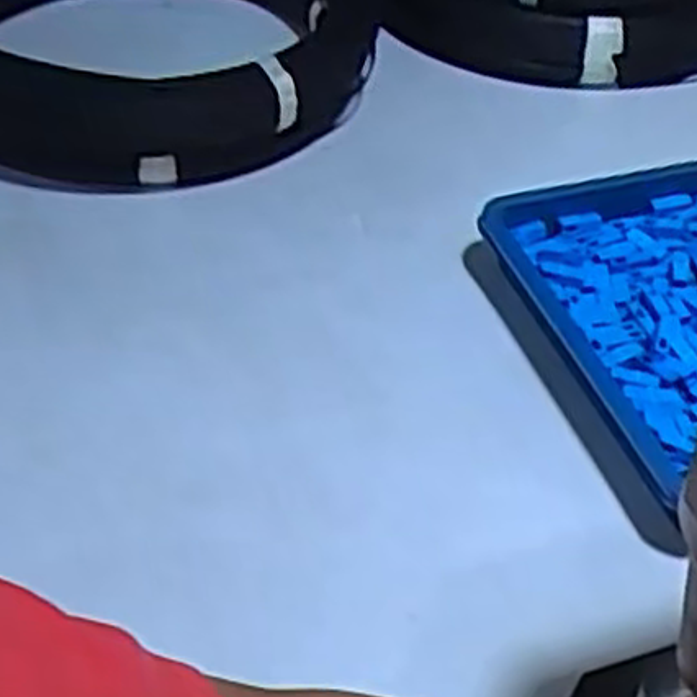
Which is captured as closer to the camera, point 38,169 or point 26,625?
point 26,625

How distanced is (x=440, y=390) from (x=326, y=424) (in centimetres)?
5.9

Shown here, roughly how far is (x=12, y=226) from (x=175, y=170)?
97 millimetres

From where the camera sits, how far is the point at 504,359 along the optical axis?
604 millimetres

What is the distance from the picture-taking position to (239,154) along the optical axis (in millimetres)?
689

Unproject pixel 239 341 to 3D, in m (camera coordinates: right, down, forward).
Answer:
(-0.056, -0.004, 0.612)

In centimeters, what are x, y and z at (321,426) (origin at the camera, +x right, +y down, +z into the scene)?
(-1.3, 3.8, 57.0)

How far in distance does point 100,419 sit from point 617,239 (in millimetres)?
302

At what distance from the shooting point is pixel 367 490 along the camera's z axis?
541mm

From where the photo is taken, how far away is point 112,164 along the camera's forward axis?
679mm

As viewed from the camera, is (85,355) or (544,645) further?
(85,355)

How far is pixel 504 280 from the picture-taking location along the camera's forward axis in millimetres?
640

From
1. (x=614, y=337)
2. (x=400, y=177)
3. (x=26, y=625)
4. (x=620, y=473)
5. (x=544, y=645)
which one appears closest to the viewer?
(x=26, y=625)

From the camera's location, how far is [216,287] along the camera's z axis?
0.63 m

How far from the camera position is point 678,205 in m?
0.67

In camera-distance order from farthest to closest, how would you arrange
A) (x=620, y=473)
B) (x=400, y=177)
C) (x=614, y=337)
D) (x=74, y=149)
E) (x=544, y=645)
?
(x=400, y=177), (x=74, y=149), (x=614, y=337), (x=620, y=473), (x=544, y=645)

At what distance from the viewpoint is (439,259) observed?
680 mm

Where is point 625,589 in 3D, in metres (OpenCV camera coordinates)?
(0.120, 0.105, 0.502)

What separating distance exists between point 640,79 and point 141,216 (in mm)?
368

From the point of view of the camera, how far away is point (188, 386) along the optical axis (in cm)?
59.4

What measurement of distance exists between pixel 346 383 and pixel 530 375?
94 millimetres

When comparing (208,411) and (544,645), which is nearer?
(544,645)

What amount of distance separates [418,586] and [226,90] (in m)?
0.31
